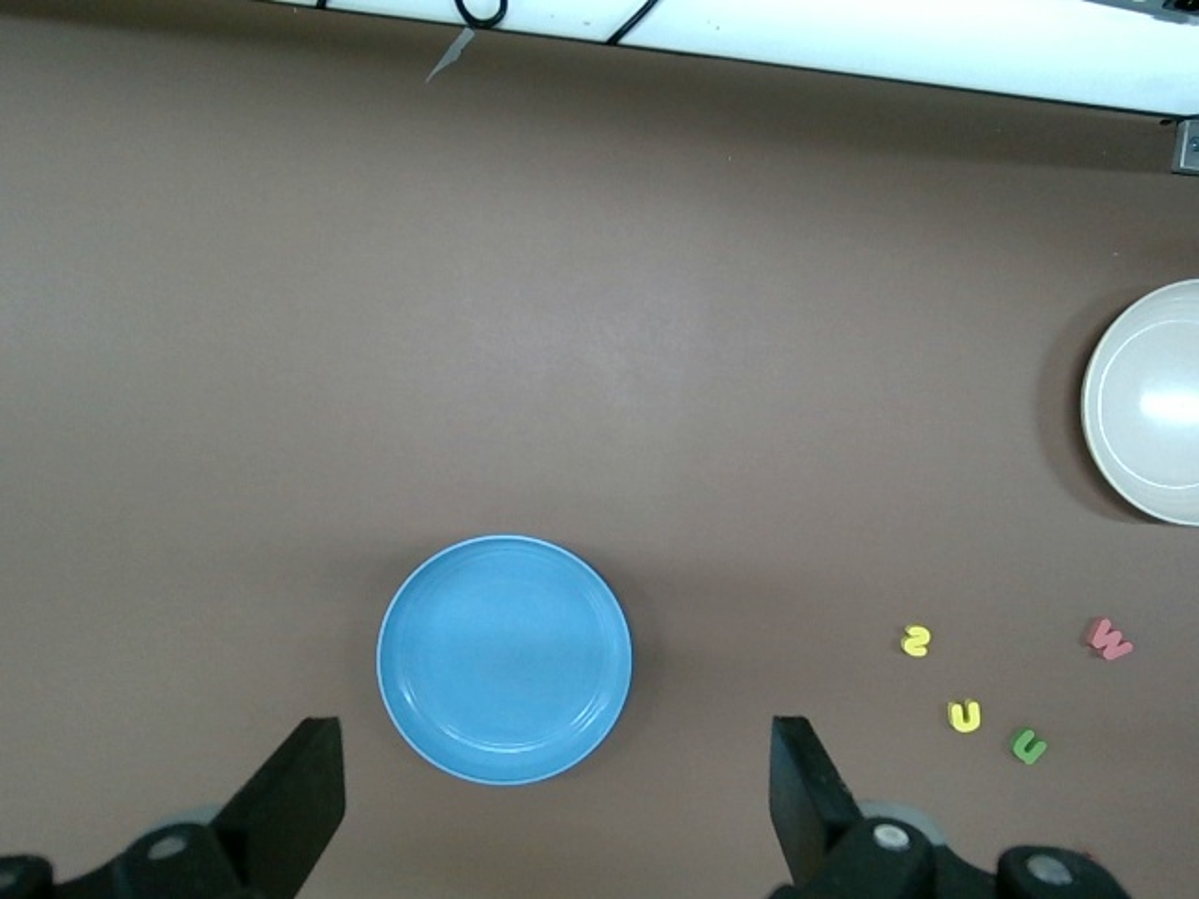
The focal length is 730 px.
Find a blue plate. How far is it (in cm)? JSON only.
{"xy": [506, 647], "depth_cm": 58.5}
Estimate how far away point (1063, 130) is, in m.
0.59
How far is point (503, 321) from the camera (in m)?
0.58
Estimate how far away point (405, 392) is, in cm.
58.1
